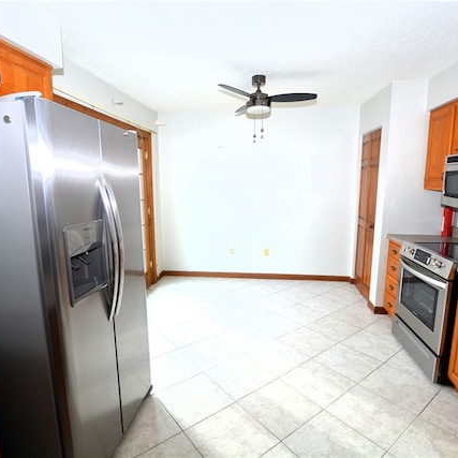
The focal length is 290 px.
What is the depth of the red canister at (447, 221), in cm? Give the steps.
Edges: (448, 206), (446, 237)
Physical size ≈ 30.3 cm
Size in pixels = √((448 - 446)² + (237 - 206)²) = 31 px
Distance from the camera = focal length · physical size / size in pixels = 290 · 30.3 / 31 = 283.5 cm
